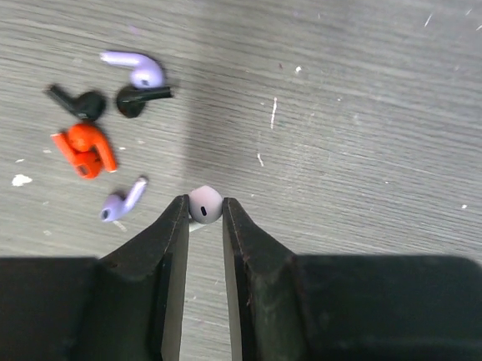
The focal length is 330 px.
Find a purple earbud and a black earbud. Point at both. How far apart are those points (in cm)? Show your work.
Purple earbud: pixel (116, 207), depth ≈ 18.6 cm
Black earbud: pixel (87, 107), depth ≈ 16.8 cm
Gap in the image plane ≈ 5.4 cm
Depth gap = 18.6 − 16.8 = 1.8 cm
Distance = √(gap in the image plane² + depth gap²) = √(5.4² + 1.8²) = 5.7 cm
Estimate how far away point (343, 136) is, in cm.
17.4
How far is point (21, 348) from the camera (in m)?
0.029
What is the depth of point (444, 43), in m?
0.155
